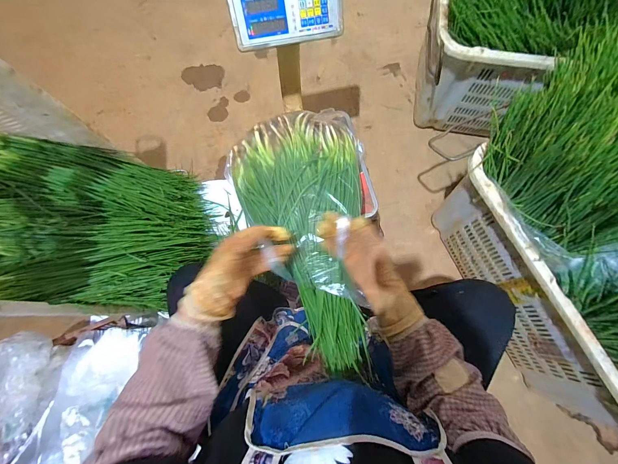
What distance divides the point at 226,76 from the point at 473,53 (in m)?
0.873

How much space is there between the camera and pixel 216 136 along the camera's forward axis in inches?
42.62

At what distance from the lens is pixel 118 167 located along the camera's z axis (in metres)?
0.808

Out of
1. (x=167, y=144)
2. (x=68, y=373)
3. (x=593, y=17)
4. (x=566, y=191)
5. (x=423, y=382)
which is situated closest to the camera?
(x=423, y=382)

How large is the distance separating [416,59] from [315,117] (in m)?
0.721

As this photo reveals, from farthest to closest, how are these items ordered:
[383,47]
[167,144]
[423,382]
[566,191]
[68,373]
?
[383,47]
[167,144]
[68,373]
[566,191]
[423,382]

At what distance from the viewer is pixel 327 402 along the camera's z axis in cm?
33.3

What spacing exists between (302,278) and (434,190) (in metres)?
0.708

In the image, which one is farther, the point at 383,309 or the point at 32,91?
the point at 32,91

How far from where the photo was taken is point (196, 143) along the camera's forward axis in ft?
3.475

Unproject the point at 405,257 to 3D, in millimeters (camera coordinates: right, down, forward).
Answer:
(321, 84, 956)

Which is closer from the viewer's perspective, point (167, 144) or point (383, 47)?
point (167, 144)

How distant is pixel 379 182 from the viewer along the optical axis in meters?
0.998

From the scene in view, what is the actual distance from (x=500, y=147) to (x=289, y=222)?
1.430 feet

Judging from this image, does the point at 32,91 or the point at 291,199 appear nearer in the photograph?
the point at 291,199

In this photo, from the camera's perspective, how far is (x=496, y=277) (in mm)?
728

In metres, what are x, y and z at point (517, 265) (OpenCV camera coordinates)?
(0.457, 0.074, 0.632)

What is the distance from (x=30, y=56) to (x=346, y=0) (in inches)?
51.36

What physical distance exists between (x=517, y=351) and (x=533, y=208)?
1.455 ft

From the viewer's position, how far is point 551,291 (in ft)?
1.835

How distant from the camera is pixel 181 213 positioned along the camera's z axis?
868 millimetres

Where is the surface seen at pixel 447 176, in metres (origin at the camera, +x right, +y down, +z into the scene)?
(0.479, -0.192, 0.996)

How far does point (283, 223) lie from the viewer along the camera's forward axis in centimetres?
53.0
